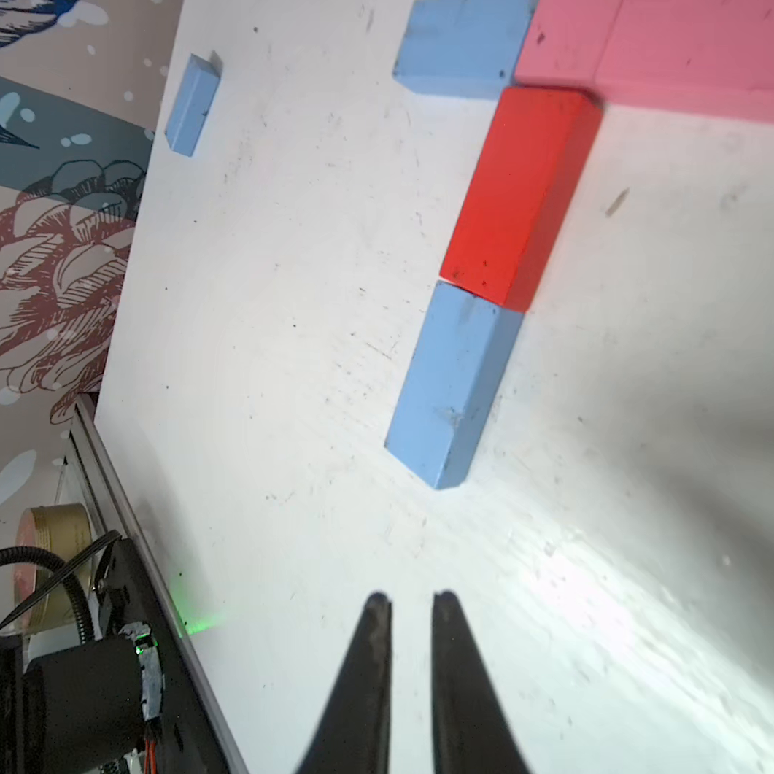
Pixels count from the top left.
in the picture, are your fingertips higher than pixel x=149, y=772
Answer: yes
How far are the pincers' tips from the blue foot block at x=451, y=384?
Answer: 3.0 in
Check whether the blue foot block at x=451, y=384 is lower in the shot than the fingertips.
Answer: no
